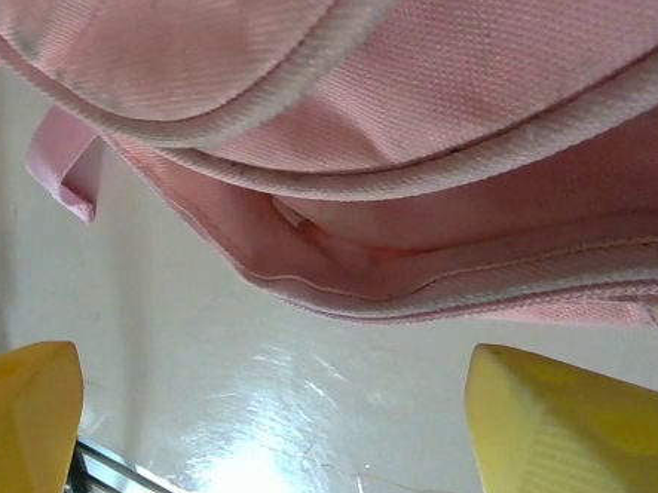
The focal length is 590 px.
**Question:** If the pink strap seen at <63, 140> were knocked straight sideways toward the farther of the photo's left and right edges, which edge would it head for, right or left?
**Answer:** Right.

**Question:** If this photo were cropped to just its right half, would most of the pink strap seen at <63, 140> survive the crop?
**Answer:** No.

